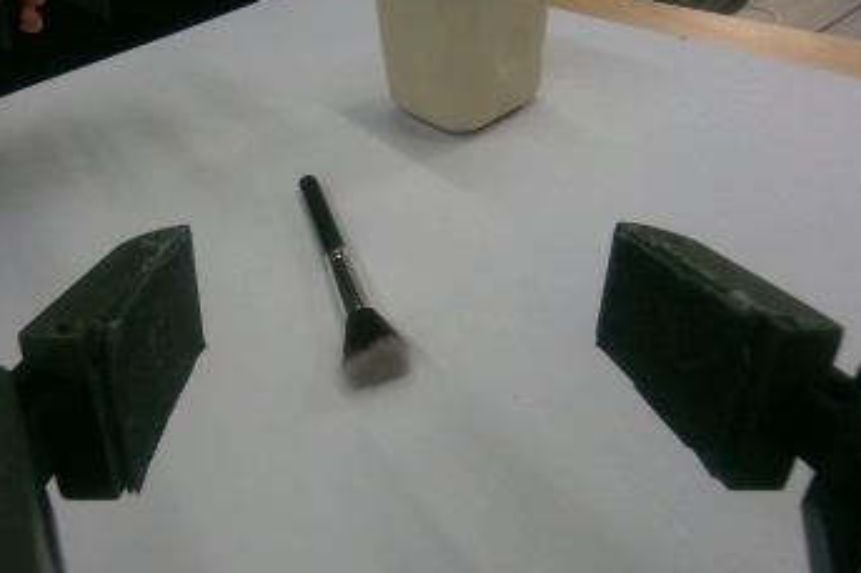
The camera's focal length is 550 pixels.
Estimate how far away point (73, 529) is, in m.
0.195
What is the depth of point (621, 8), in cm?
49.2
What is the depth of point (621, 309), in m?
0.097
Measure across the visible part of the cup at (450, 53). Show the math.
Real size ≈ 9.5 cm
Edge pixels: (384, 53), (541, 53)
Size in pixels = 541 - 384 = 157 px
